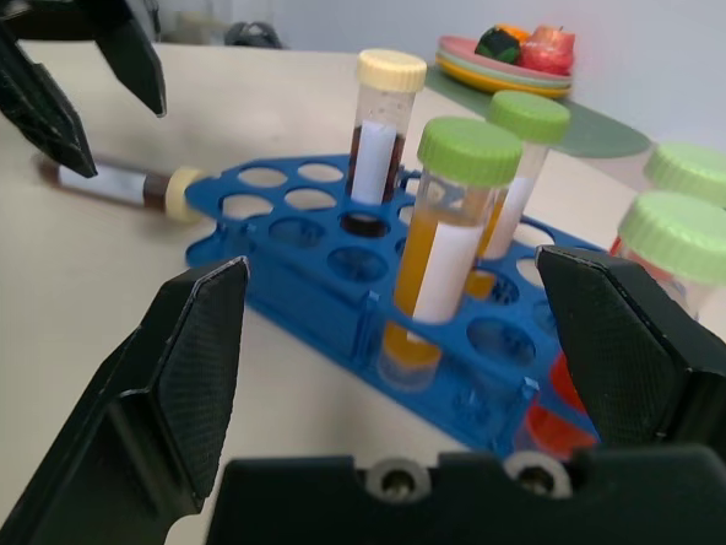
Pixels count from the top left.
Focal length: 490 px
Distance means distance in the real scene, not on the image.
- What is the distance between point 348,269 and point 372,155, measured point to point?
- 62 mm
- I'd like to know the distance between point 141,403 and the rack at 334,291.
- 147 mm
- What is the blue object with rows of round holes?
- It is a plastic rack for holding tubes.
- For this image, determine the depth of the rack at 334,291.
- 206 mm
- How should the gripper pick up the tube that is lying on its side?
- Grip it gently around the middle of its body, lift it slowly, and turn it upright before setting it down.
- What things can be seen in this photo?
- There are capped tubes of coloured liquid, a blue rack, a pale table, stacked plates with colourful items on top, a green mat, and black gripper fingers.
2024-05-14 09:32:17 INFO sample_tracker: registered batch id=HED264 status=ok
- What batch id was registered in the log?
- HED264
- Which is closest to the camera between point 643,438 and point 378,145?
- Point 643,438
